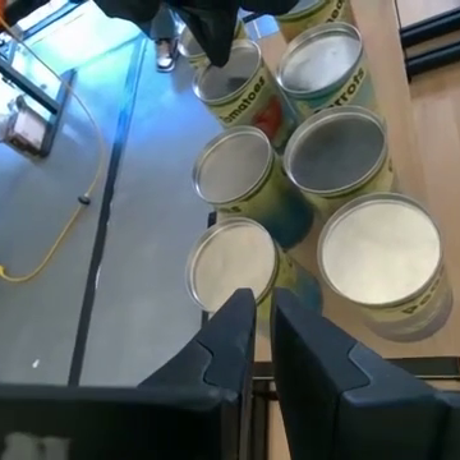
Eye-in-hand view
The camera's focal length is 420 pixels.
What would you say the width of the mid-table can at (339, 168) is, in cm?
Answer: 6.5 centimetres
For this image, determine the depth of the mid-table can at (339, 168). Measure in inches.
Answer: 10.5 inches
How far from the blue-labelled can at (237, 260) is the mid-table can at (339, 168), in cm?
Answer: 8.9 centimetres
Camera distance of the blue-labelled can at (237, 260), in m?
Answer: 0.275 metres
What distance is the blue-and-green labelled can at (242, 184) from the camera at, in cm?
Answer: 30.3 centimetres
